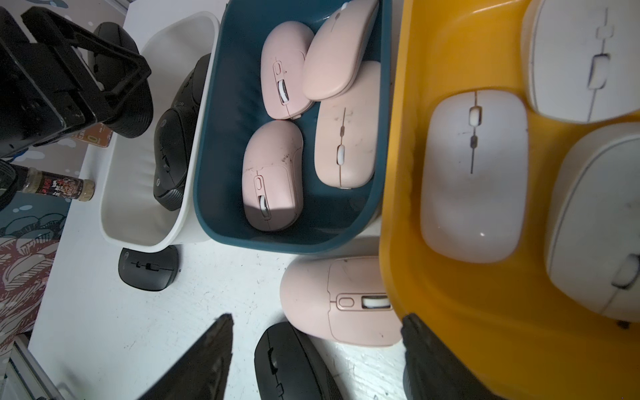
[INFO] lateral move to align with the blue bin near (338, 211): right by 17 millimeters
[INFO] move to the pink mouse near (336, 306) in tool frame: right by 12 millimeters; down by 43 millimeters; forward by 44 millimeters
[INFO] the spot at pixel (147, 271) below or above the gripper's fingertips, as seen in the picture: above
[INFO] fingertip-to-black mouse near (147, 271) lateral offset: left by 209 millimeters
